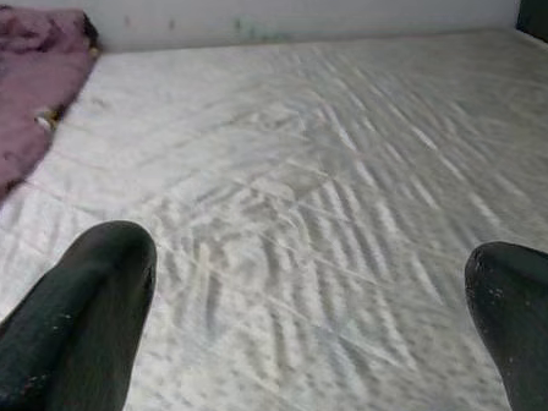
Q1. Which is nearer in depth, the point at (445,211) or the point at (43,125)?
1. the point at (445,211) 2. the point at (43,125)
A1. 1.

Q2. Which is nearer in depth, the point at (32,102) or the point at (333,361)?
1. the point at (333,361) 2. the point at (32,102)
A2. 1.

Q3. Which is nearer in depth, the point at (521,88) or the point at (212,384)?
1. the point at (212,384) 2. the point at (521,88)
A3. 1.

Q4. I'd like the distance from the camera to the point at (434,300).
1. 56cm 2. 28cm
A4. 1.

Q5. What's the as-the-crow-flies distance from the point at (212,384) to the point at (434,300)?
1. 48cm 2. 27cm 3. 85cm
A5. 2.

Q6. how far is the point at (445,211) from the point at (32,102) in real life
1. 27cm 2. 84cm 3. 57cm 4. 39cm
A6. 2.

